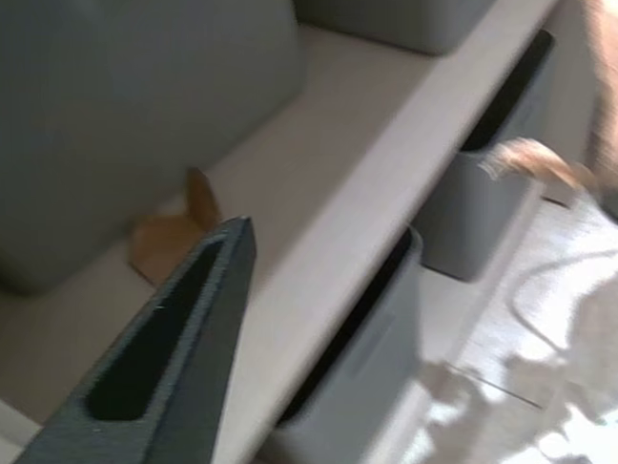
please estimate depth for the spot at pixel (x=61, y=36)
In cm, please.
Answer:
43.2 cm
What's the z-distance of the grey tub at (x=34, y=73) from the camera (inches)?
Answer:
17.0 in
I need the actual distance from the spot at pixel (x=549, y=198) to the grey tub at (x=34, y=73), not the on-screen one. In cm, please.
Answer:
85.8 cm
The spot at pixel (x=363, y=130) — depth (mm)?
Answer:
610 mm
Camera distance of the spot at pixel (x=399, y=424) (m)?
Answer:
0.837 m
